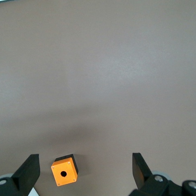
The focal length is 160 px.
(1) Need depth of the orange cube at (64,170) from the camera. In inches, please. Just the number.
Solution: 21.6
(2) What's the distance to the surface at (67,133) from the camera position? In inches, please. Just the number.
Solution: 23.8
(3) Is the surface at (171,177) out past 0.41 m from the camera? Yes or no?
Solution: Yes
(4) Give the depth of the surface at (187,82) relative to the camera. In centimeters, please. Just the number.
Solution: 58.2
